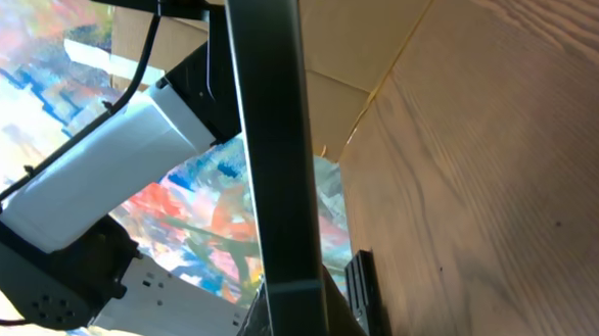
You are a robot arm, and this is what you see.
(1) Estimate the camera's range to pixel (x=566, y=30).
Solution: Approximately 341 mm.
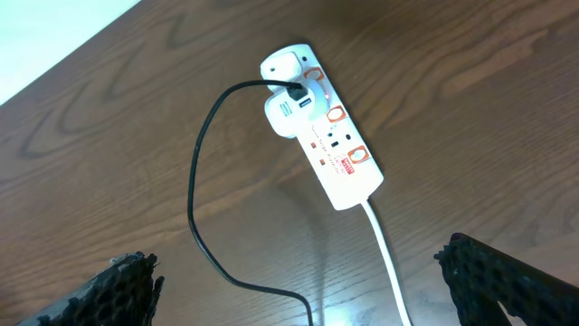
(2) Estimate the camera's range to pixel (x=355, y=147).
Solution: Approximately 334 mm.
